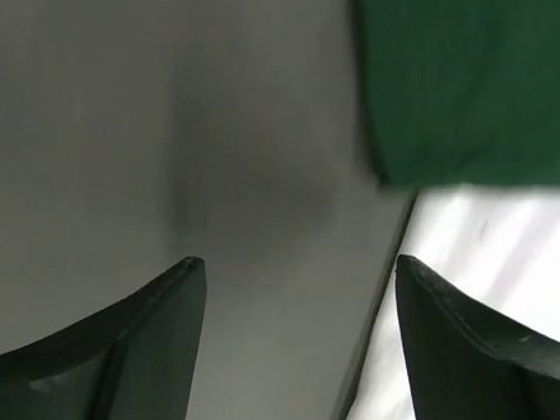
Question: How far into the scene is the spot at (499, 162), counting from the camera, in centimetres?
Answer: about 17.1 cm

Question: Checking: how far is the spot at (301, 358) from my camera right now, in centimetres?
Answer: about 18.2 cm

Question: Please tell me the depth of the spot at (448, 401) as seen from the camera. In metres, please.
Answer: about 0.094 m

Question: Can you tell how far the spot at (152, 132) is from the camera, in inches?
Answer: about 5.7 in

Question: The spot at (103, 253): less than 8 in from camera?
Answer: yes

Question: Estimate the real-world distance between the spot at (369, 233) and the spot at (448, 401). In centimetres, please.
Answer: about 8.5 cm

